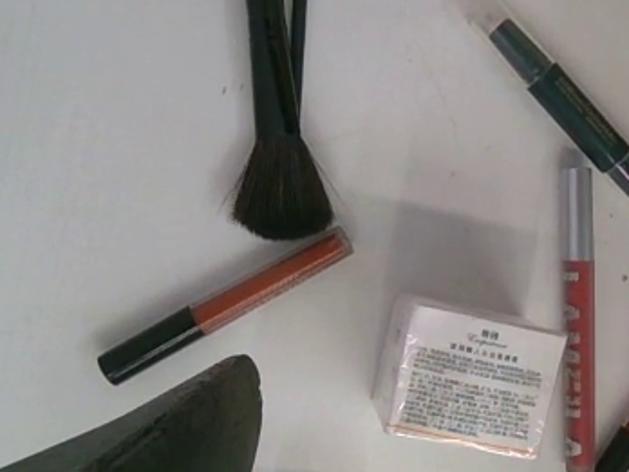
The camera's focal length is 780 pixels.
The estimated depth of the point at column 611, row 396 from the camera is 0.32 metres.
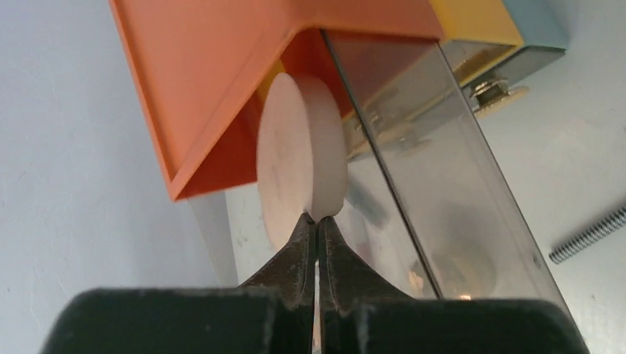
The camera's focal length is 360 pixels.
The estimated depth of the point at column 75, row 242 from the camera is 0.61 metres.
